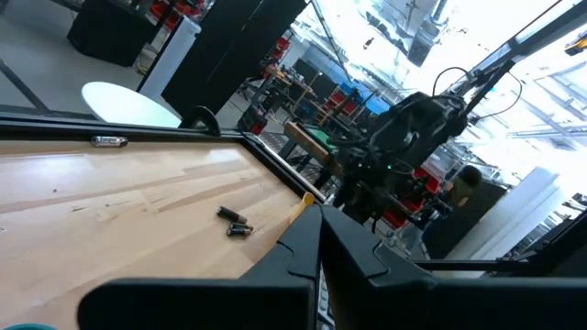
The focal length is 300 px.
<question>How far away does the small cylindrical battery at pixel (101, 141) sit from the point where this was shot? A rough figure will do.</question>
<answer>about 39 cm</answer>
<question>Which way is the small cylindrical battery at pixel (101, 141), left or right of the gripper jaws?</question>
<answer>left</answer>
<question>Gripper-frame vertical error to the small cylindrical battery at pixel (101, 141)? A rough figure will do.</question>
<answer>down by 5 cm</answer>
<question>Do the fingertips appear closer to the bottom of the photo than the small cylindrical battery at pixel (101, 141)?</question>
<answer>yes</answer>
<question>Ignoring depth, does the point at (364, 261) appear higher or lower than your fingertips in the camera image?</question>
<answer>lower</answer>
